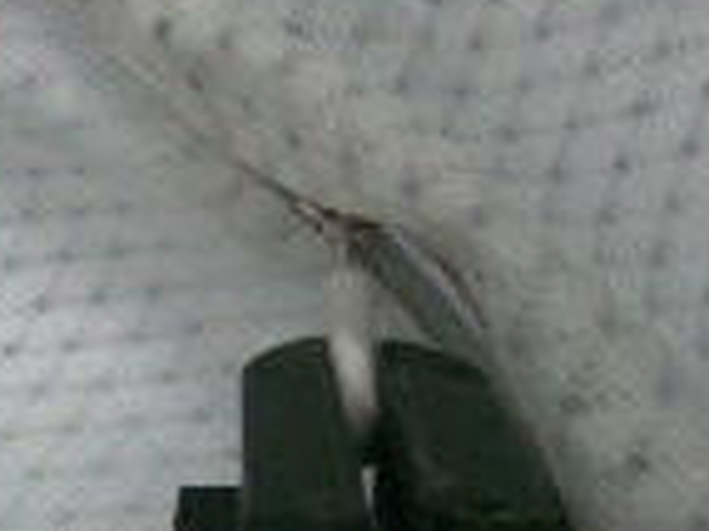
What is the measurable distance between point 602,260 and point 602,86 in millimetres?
32

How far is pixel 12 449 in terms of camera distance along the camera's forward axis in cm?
11.6

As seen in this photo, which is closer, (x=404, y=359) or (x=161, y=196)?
(x=404, y=359)

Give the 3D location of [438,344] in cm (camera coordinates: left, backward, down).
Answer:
(-0.9, -11.7, 0.9)

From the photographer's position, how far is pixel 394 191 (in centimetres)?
11.6

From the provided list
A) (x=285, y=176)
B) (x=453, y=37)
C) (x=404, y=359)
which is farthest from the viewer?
(x=453, y=37)

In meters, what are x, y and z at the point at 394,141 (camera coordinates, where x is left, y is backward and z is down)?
(-0.004, -0.120, -0.013)

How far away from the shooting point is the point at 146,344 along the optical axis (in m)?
0.120

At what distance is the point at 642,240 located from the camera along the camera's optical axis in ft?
0.471

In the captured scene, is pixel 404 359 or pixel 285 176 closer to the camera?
pixel 404 359

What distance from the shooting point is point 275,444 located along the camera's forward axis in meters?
0.081

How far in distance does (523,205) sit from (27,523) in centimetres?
6.6

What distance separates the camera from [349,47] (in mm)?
135

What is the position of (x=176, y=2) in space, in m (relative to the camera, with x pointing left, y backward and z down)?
(0.020, -0.123, -0.029)

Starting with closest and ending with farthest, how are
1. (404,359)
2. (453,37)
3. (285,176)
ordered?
(404,359)
(285,176)
(453,37)

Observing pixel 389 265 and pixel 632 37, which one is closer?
pixel 389 265

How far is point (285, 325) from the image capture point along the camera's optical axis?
118 millimetres

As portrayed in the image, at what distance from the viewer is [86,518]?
4.43 inches

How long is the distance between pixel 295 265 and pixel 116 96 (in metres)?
0.030

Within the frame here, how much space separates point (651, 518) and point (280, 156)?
55mm

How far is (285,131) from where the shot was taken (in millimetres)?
119

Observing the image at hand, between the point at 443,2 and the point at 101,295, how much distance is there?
0.204 feet

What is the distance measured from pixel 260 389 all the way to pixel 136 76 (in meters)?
0.054
